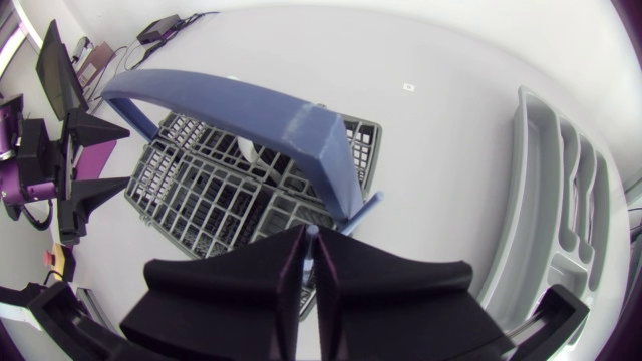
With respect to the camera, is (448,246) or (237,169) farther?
(448,246)

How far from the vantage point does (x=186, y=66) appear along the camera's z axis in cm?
48.6

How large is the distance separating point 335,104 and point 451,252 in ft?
0.853

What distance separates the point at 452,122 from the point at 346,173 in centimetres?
29.5

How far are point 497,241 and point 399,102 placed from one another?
243mm

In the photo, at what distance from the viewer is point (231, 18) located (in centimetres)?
57.9

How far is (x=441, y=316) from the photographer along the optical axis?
0.108 ft

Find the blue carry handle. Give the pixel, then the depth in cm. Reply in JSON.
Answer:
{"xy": [291, 114], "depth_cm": 6.4}

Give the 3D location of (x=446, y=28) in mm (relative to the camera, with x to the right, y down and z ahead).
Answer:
(327, -341, 403)

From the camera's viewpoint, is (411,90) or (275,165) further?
(411,90)

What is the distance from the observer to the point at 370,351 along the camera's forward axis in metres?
0.028

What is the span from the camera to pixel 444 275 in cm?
3.8

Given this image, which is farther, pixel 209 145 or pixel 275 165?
pixel 209 145

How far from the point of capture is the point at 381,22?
0.433m

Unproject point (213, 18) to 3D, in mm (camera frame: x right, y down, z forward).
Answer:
(-347, -531, 621)

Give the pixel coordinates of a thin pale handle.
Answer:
[312, 230]

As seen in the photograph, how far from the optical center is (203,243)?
14.6 centimetres

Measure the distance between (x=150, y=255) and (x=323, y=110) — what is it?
36.1cm

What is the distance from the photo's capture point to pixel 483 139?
0.268 m
